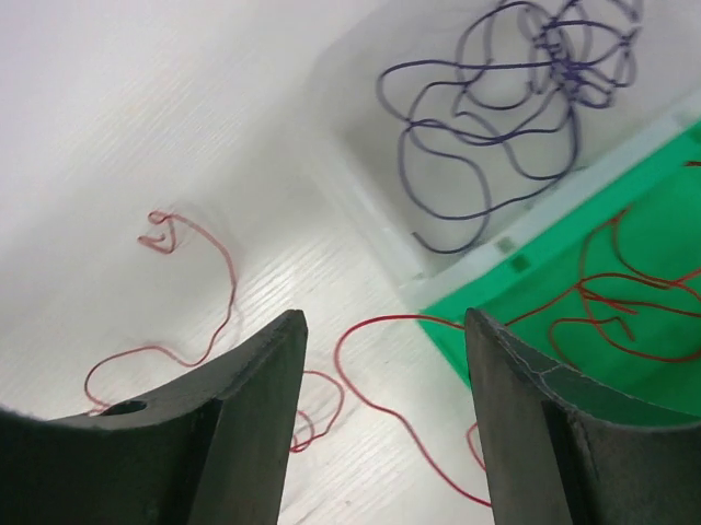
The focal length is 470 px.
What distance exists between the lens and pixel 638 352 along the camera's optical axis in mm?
254

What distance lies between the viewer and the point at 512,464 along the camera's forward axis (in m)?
0.09

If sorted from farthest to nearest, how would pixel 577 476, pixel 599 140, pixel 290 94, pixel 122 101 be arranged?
pixel 122 101 > pixel 290 94 > pixel 599 140 > pixel 577 476

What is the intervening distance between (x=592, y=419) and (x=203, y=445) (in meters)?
0.05

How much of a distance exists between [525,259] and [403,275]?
9.7 centimetres

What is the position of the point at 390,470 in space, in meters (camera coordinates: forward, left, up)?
(0.287, -0.025, -0.128)

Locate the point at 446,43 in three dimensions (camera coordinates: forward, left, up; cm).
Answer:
(26.9, -5.6, 12.7)

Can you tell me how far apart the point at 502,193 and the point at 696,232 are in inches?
4.35

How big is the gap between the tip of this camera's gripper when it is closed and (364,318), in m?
0.14

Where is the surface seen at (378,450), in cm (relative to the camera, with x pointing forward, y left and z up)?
(28.8, -1.8, -11.5)

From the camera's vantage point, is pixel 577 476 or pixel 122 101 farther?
pixel 122 101

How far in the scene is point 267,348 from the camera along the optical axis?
4.28 inches

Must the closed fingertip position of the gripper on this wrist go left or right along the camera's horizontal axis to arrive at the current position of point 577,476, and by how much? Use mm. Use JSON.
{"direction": "right", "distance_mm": 19}

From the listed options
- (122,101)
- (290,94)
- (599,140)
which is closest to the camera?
(599,140)

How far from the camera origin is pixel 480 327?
0.405 ft

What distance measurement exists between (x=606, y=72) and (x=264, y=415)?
262 mm

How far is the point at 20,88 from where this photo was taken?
0.32 m

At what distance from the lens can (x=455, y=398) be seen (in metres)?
0.28

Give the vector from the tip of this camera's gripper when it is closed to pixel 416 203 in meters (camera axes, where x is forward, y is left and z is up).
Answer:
(0.127, -0.029, 0.052)

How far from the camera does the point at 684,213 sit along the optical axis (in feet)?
0.82

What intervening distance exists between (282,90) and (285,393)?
0.22 m

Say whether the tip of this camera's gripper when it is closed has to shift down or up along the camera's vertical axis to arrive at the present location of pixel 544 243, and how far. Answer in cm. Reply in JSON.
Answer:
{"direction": "up", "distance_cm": 2.5}

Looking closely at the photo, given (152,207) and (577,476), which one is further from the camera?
(152,207)

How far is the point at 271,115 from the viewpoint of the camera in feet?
0.96

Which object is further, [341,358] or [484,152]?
[341,358]

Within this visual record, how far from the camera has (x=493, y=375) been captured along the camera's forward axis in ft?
0.35

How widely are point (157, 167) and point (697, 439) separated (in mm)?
318
